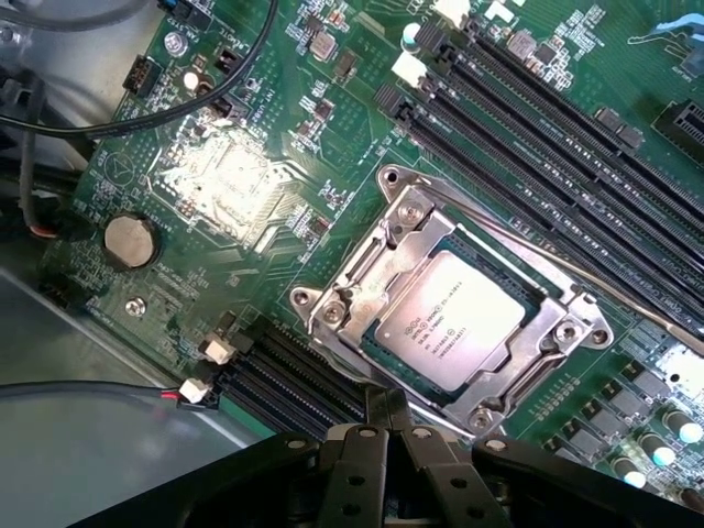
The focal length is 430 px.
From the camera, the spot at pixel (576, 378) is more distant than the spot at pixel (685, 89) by 2.5 centimetres.
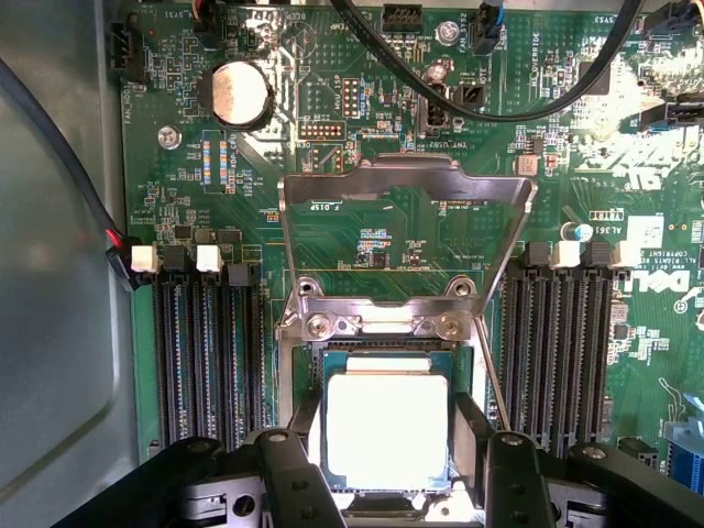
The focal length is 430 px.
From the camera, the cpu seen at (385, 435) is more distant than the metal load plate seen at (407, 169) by 4.6 centimetres.
